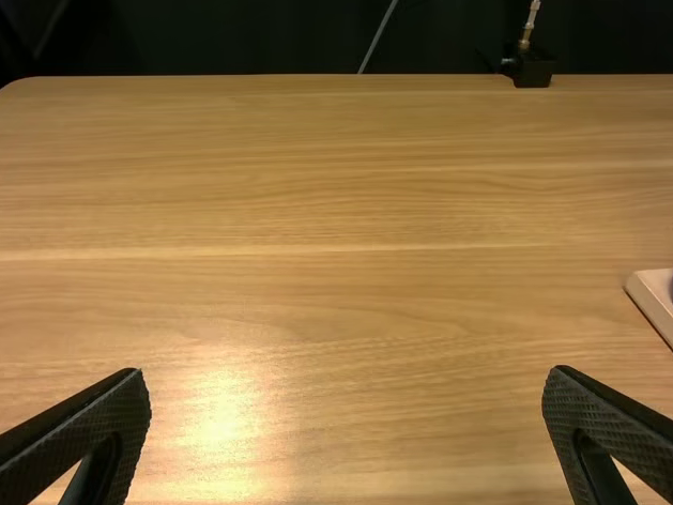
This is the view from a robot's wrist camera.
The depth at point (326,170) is 0.392 m.
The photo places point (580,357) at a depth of 0.243 m.
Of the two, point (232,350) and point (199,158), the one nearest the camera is point (232,350).
